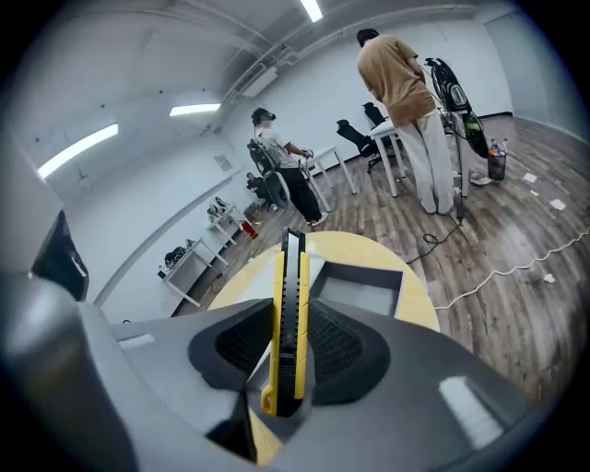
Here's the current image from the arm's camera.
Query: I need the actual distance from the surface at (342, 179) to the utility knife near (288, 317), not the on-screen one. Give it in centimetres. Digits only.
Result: 273
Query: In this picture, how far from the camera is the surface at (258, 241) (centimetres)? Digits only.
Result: 239
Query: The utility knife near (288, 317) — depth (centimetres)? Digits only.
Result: 10
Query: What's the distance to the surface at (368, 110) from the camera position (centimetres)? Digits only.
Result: 195
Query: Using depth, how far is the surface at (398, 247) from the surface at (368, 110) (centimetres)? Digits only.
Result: 273
